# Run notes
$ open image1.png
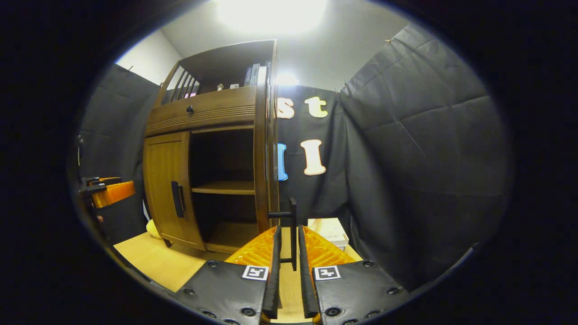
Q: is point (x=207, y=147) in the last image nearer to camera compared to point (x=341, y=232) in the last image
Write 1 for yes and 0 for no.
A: 0
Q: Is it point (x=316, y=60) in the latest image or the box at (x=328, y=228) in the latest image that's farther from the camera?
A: point (x=316, y=60) in the latest image
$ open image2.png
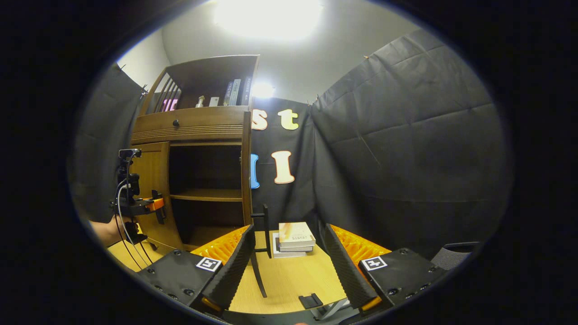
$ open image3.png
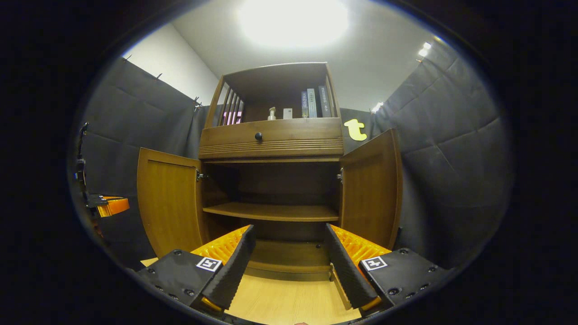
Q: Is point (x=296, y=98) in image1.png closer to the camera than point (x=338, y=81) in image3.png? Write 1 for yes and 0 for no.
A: 1
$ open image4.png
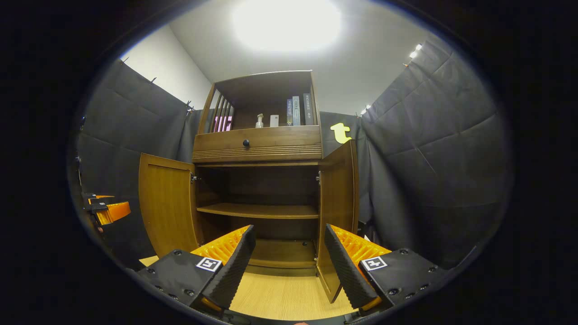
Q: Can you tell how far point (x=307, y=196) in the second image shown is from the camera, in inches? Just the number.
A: 50.3
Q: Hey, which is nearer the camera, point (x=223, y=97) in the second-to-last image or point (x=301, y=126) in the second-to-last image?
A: point (x=301, y=126) in the second-to-last image
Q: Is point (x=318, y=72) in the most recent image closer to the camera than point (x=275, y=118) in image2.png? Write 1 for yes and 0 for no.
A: 0
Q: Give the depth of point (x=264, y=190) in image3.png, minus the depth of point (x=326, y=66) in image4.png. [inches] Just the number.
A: -28.2
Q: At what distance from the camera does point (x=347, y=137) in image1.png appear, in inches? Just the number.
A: 44.6
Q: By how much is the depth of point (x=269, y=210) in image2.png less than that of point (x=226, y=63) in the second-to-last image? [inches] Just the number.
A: 15.8
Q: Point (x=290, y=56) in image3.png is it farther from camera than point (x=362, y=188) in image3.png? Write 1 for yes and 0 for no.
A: 1
